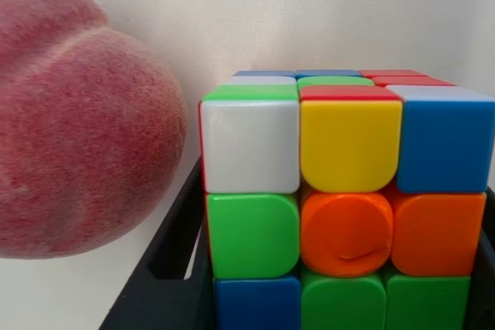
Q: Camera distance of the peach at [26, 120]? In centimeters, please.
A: 8.1 centimeters.
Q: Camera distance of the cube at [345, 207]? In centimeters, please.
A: 8.4 centimeters.
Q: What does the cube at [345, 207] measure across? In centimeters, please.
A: 2.0 centimeters.
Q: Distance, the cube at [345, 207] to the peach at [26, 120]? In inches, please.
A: 2.7 inches.
